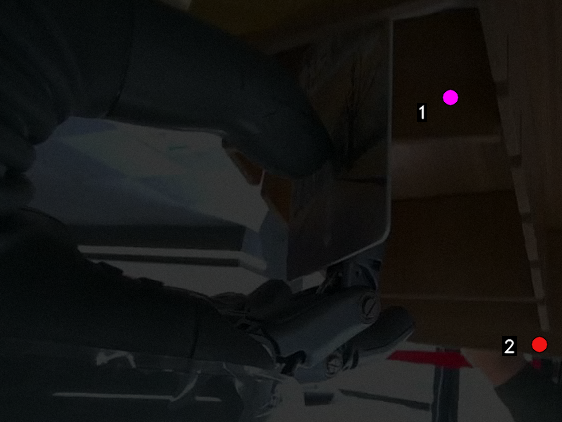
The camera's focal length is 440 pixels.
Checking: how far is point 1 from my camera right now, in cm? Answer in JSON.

{"value_cm": 13.5}

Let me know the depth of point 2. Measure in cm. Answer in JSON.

{"value_cm": 19.2}

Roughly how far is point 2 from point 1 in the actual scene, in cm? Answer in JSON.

{"value_cm": 13.3}

